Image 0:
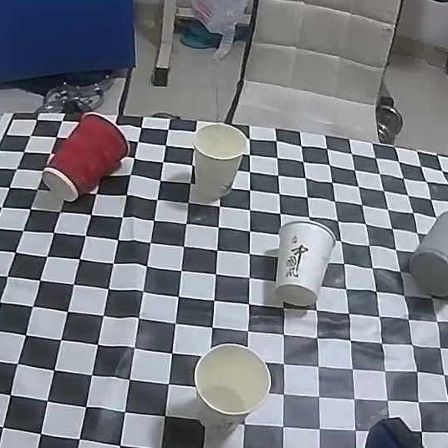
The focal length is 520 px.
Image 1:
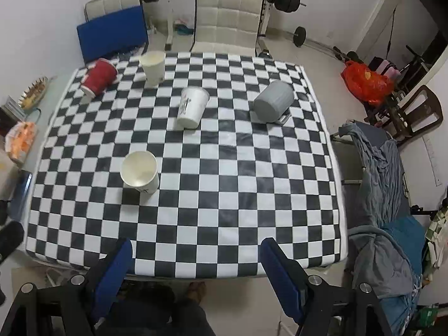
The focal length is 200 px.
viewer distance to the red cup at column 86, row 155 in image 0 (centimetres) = 70.2
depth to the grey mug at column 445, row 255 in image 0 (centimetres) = 61.8
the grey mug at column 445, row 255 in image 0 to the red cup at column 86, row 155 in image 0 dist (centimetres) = 51.1
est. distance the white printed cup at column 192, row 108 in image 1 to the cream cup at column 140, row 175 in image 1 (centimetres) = 20.6
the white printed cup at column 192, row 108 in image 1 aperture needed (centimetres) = 6.3
